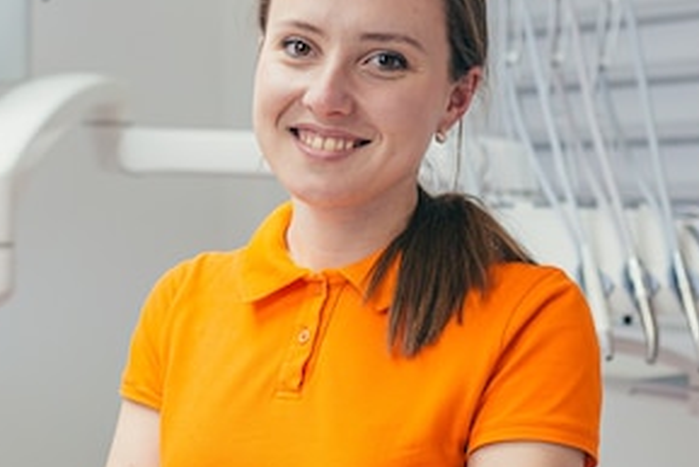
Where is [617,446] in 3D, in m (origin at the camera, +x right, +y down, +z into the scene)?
(0.57, 0.45, 2.80)

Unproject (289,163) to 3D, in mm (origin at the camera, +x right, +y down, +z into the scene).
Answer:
(-57, -66, 1229)

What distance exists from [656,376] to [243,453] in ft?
5.92

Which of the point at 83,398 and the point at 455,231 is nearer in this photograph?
the point at 455,231

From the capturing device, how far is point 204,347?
4.22 feet

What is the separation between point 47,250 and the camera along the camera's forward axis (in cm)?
313

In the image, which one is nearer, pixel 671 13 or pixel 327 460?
pixel 327 460

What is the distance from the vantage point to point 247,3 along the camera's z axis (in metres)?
3.55

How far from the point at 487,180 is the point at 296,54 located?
50.1 inches

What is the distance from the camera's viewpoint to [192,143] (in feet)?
7.83

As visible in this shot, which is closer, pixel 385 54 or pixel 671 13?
pixel 385 54

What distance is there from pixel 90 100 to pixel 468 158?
0.69m

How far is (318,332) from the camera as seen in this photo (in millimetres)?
1226

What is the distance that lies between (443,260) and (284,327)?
165 millimetres

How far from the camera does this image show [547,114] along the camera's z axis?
247cm

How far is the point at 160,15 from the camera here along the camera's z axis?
3.45 metres

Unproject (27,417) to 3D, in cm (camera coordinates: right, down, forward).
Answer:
(-77, 44, 309)

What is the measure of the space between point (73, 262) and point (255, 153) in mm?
975

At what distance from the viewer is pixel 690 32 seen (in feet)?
9.89

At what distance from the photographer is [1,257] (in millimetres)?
2127

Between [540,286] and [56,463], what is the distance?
223 cm
